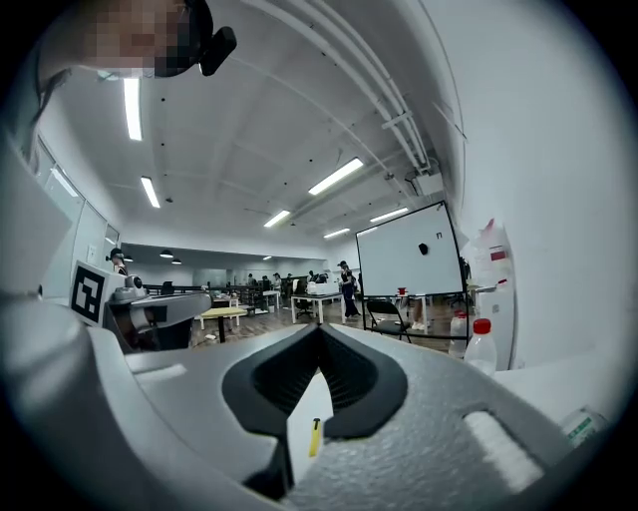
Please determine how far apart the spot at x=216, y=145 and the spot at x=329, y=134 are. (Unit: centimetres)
217.6 centimetres
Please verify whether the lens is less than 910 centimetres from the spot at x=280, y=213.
yes
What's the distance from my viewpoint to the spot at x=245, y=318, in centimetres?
404.8 centimetres
